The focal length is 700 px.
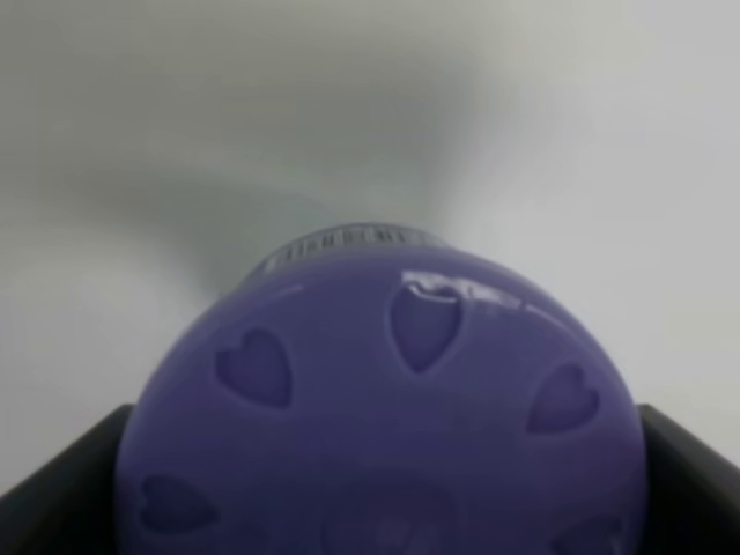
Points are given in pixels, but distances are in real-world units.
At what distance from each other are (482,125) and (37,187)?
11.1cm

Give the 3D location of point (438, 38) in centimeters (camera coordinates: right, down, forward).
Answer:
(1.6, -5.8, 17.2)

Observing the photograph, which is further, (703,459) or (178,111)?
(178,111)

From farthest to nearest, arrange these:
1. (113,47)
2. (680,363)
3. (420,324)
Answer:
(680,363), (113,47), (420,324)

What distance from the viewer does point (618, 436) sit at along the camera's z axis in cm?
9.4

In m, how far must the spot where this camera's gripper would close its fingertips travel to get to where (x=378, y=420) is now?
0.032

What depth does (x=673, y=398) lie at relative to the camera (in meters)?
0.199

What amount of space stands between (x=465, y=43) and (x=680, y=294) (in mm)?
89

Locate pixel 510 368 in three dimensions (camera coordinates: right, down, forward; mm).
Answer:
(18, 12, 90)

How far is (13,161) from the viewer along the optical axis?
0.172 meters

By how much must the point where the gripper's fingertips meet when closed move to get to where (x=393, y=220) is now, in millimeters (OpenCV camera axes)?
(3, -45, 62)

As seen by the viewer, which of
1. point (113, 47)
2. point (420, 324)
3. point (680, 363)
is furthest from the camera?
point (680, 363)

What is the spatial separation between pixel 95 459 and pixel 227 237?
0.304 feet

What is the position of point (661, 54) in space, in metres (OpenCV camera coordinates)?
(0.072, -0.055, 0.176)

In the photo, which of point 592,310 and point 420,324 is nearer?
point 420,324

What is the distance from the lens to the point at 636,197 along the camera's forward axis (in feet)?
0.606

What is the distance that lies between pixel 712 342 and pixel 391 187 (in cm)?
9.9

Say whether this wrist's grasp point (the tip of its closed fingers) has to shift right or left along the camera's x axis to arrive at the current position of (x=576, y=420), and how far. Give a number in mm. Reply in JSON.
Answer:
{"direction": "right", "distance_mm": 24}

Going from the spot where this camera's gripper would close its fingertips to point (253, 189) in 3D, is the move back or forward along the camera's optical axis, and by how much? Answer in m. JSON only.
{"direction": "forward", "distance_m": 0.058}

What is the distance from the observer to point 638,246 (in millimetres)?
188

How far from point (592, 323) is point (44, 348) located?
5.73 inches

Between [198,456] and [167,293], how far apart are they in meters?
0.100

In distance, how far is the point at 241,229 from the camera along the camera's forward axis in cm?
18.0

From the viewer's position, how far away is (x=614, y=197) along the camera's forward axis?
184mm

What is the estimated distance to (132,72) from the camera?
0.554 ft

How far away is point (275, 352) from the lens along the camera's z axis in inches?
3.55

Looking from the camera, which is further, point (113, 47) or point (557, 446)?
point (113, 47)
